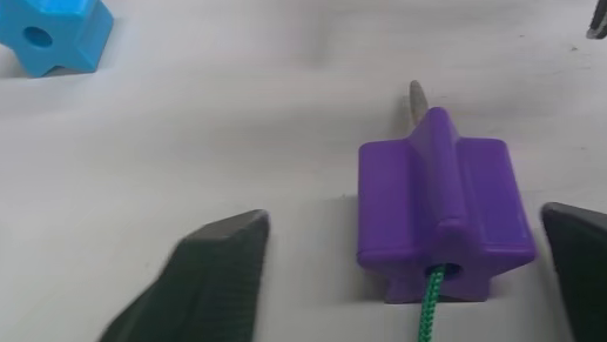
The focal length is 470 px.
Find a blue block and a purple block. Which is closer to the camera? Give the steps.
Blue block: pixel (48, 13), depth ≈ 13.6 cm
Purple block: pixel (439, 203), depth ≈ 7.8 cm
Compare the depths: 7.8 < 13.6
Closer: purple block
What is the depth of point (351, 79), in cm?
14.4
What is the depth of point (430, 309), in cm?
8.7
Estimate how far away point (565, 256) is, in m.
0.09
